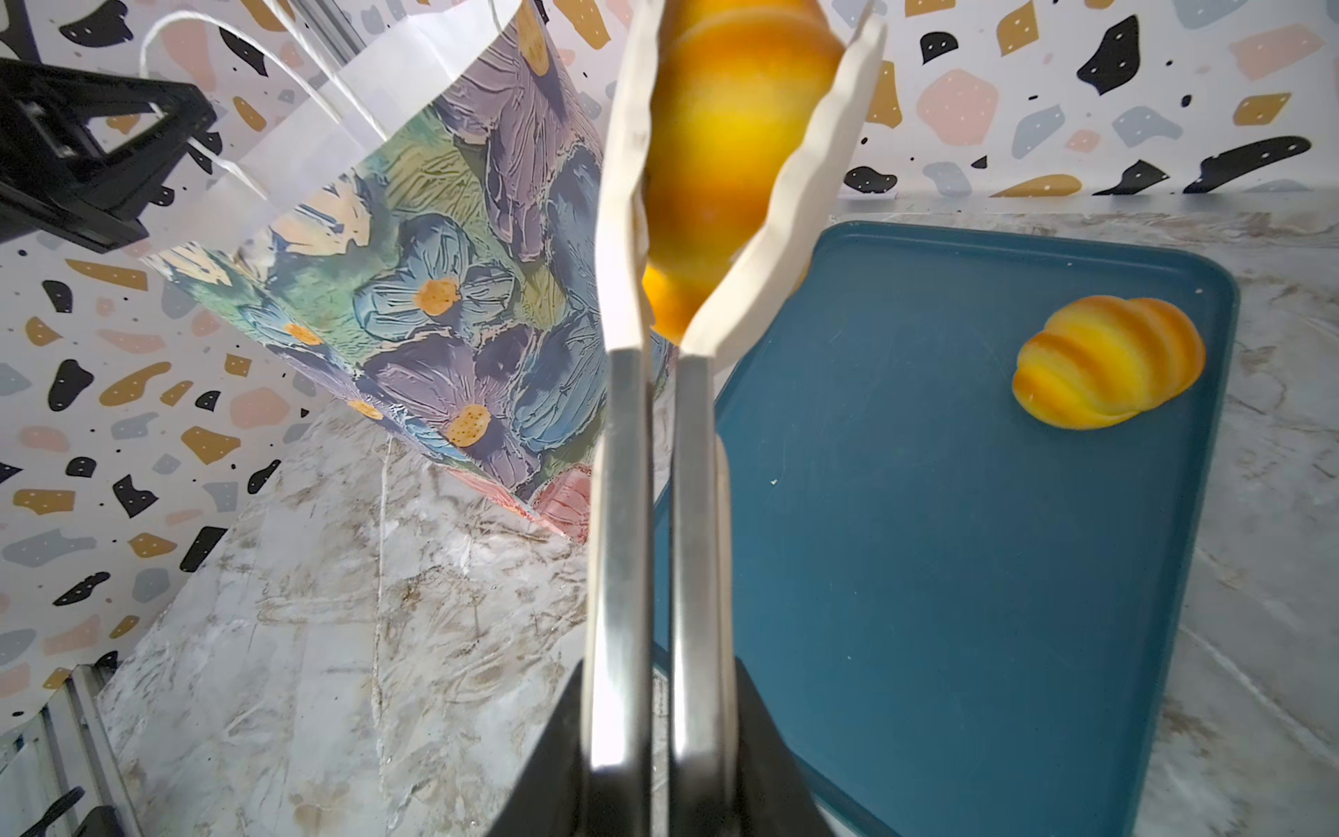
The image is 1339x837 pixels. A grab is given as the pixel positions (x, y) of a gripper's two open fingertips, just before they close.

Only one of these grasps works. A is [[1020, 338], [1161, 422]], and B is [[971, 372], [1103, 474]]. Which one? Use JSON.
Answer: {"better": "A", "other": "slips"}

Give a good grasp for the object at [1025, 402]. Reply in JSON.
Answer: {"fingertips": [[1011, 347], [1216, 375]]}

